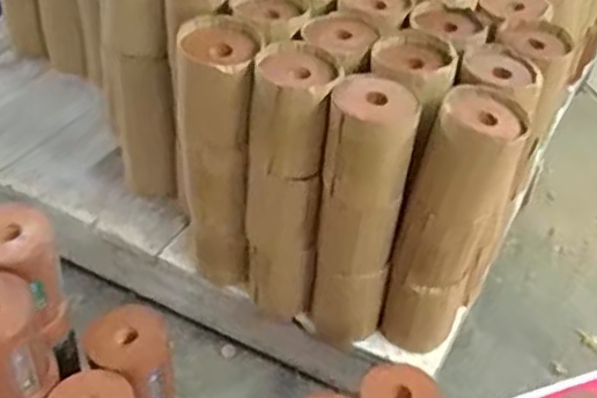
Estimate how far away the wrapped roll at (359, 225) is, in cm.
83.0
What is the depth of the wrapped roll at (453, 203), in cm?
82.3
